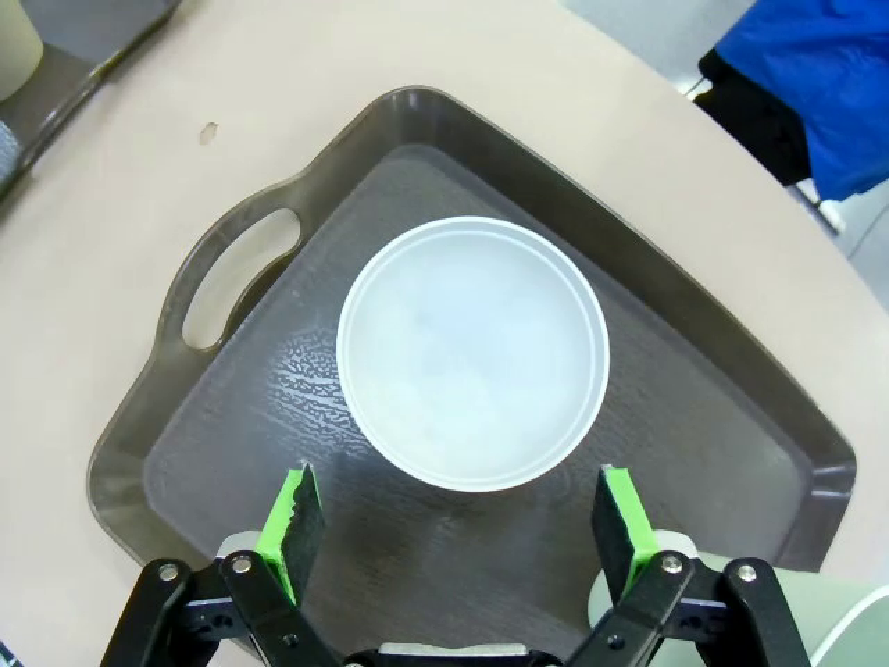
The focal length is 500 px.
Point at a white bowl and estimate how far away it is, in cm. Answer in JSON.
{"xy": [472, 355], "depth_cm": 24.6}
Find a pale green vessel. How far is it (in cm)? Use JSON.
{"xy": [841, 617], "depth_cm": 9.8}
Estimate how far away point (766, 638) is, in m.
0.068
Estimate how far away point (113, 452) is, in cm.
20.6
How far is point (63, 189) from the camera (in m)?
0.241
